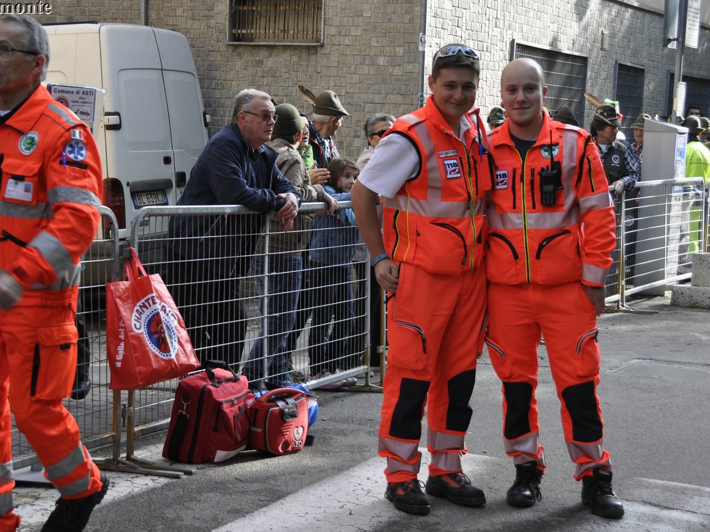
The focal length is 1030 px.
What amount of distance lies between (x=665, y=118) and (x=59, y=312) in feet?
64.6

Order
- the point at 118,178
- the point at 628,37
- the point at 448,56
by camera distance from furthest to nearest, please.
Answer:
the point at 628,37 → the point at 118,178 → the point at 448,56

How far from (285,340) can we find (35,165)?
306 cm

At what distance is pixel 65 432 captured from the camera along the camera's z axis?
3945 millimetres

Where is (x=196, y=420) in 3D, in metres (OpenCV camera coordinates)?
(-0.84, 0.82, 5.44)

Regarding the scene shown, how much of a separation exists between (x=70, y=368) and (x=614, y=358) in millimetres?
5781

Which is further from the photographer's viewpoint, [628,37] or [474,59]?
[628,37]

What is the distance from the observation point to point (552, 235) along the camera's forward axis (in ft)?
15.8

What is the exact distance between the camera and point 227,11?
1404 cm

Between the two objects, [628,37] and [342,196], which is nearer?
[342,196]

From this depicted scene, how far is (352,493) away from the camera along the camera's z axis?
4.99m

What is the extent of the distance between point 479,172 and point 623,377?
3682mm

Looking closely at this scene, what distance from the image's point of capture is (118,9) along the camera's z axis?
14.7 metres

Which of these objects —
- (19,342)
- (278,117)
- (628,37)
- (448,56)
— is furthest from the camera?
(628,37)

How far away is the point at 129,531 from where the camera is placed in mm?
4403

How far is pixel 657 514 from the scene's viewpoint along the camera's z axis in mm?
4804

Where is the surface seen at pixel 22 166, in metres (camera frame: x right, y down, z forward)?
(-1.24, -0.37, 3.82)

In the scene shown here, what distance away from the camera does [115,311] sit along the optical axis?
4.96m

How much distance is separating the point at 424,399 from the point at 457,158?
1128 millimetres

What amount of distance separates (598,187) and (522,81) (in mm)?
617

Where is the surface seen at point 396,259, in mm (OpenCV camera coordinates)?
(192, -32, 4810)

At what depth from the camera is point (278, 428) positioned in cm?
559
